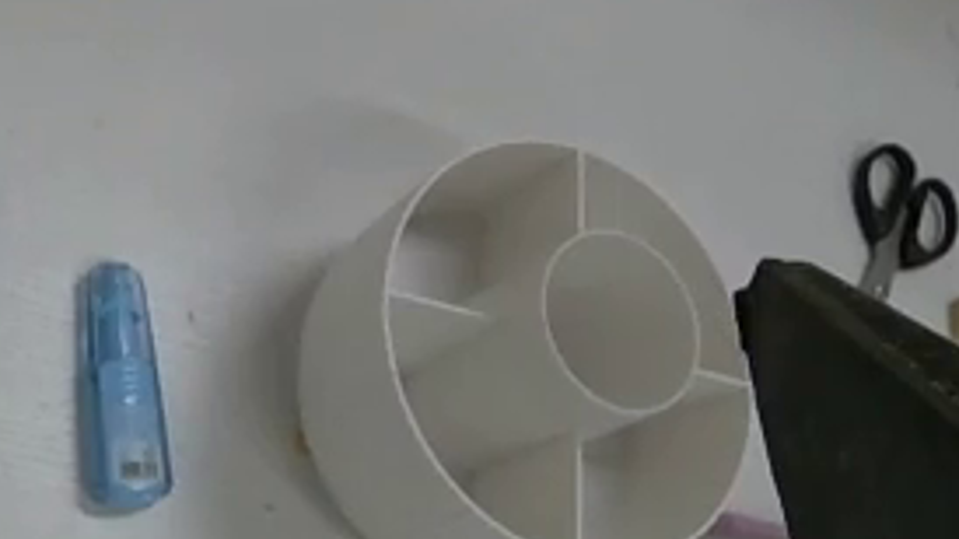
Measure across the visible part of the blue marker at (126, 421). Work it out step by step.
Real size ~ 8.2 cm
Edges: (126, 267), (126, 509)
Size in pixels = 509 - 267 = 242 px
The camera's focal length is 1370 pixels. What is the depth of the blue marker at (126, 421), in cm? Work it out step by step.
Distance from the camera = focal length * real size / size in pixels = 1370 * 8.2 / 242 = 46.4 cm
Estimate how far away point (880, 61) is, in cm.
74.9
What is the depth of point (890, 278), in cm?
67.5
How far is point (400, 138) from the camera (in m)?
0.57
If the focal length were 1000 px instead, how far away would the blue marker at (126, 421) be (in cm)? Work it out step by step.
Distance from the camera = focal length * real size / size in pixels = 1000 * 8.2 / 242 = 33.9 cm
